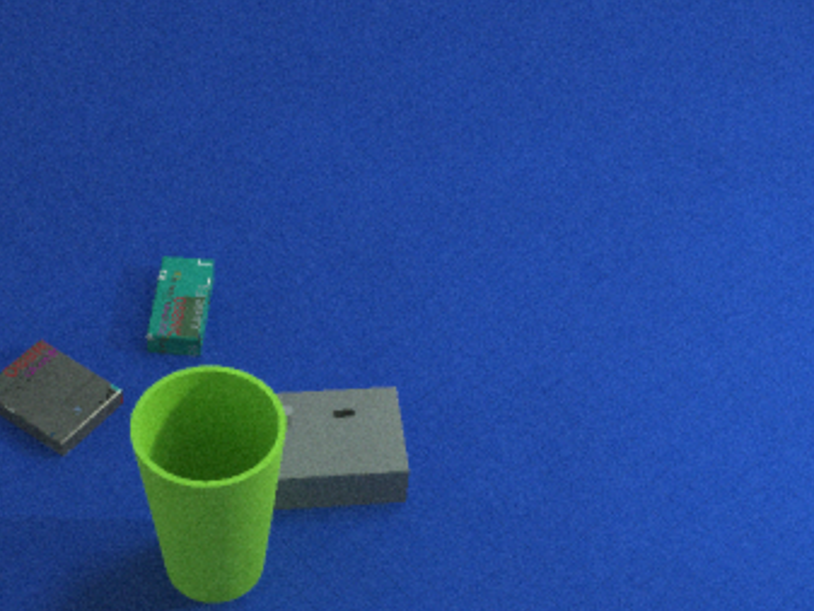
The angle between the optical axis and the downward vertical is 43 deg.
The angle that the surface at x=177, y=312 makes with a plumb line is 90 deg.
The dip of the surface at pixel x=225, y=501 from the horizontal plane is 84 deg.
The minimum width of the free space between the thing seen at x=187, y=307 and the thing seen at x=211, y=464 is 10.5 centimetres.
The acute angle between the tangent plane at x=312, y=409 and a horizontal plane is 0 deg.
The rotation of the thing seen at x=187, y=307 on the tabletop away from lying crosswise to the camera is 88 deg.
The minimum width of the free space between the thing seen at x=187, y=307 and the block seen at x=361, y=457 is 5.7 centimetres.
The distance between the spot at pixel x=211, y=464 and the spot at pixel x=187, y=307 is 13.2 centimetres.
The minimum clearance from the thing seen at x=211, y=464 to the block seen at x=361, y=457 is 1.4 centimetres.
